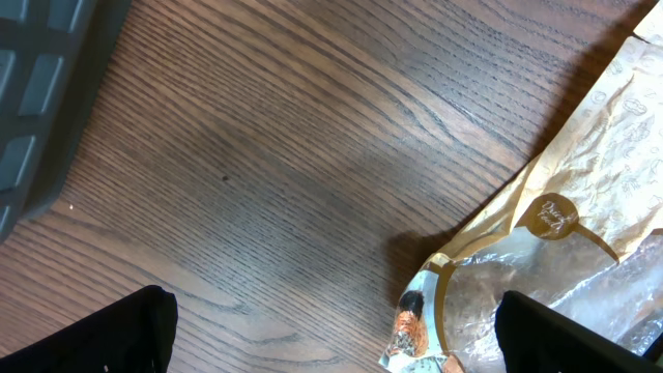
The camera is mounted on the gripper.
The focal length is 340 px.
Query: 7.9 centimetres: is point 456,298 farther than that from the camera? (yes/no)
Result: yes
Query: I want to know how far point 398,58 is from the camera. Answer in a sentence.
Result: Relative to the camera, point 398,58 sits at a depth of 17.2 centimetres.
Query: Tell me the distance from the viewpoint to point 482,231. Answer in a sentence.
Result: Along the camera's viewing axis, point 482,231 is 18.4 centimetres out.
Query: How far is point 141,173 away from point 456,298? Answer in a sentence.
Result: Point 456,298 lies at a distance from point 141,173 of about 18.6 centimetres.
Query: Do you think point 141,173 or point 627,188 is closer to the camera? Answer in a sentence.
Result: Between point 141,173 and point 627,188, the one that comes first in depth is point 627,188.
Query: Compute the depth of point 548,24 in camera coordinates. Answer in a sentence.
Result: The estimated depth of point 548,24 from the camera is 16.4 centimetres.
